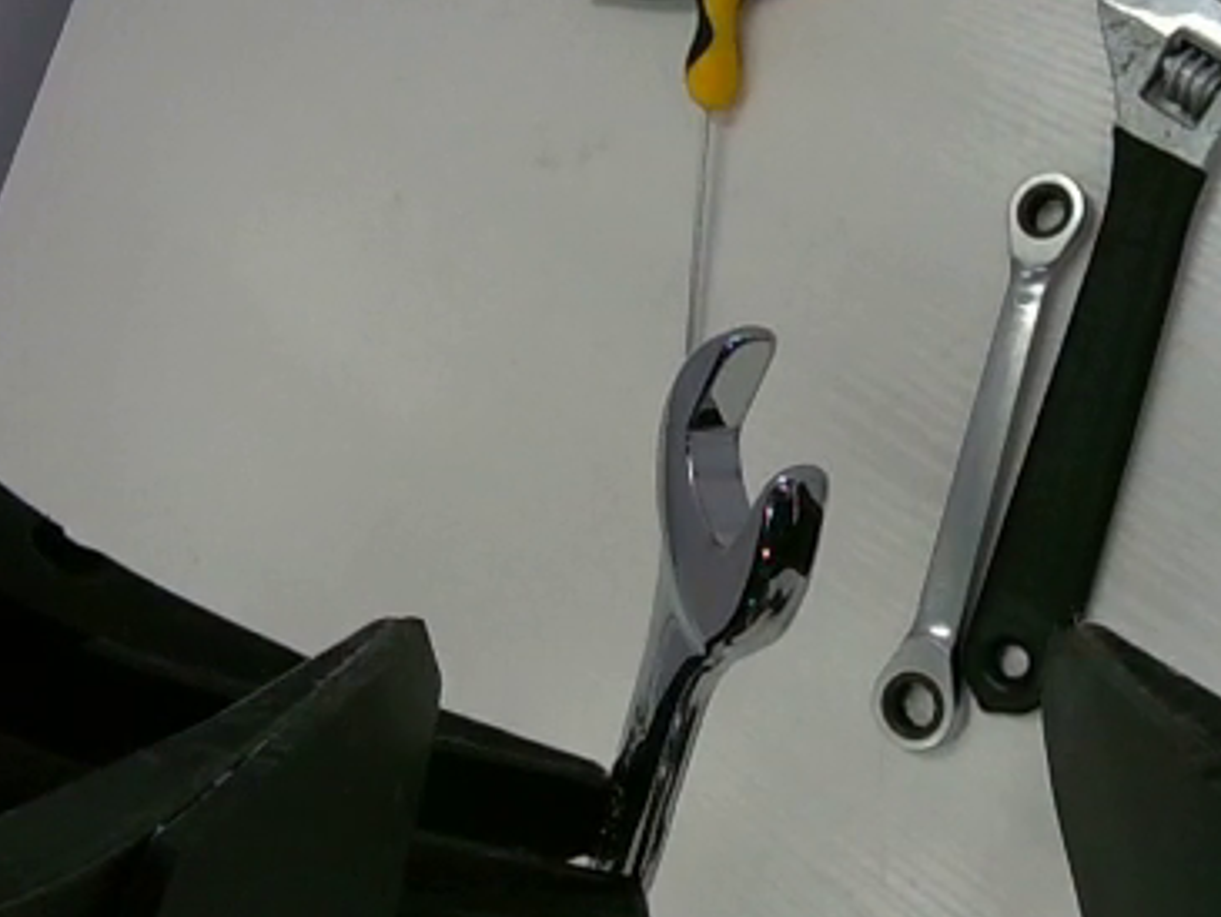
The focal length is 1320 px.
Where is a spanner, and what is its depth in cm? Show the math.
Pixel: (918, 687)
Edges: (909, 748), (1050, 176)
Apparent span = sqrt((1050 - 909)^2 + (748 - 176)^2) = 589 px
True span ≈ 13.7 cm
Distance from the camera = focal length * true span / apparent span = 1320 * 13.7 / 589 = 30.7 cm
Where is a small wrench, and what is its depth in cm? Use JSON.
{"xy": [1192, 61], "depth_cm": 28.5}
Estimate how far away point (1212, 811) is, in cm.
9.6
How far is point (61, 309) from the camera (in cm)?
51.7
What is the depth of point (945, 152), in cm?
32.4
